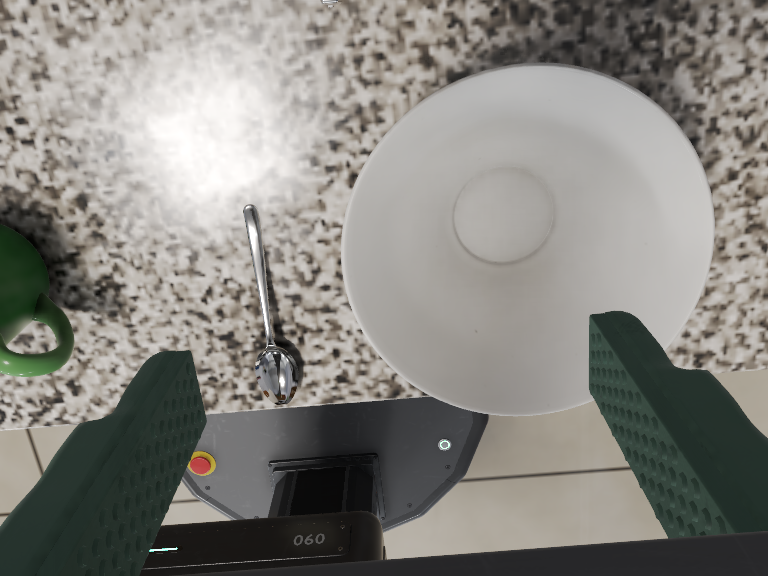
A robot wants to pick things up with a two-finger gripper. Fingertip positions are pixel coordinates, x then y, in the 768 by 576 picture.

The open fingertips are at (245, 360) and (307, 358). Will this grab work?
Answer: Yes

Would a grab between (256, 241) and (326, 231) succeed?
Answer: No

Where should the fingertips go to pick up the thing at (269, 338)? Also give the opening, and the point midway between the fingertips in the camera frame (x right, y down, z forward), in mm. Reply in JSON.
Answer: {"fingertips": [[250, 322], [293, 323]], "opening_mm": 29, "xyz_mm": [-74, 23, 461]}

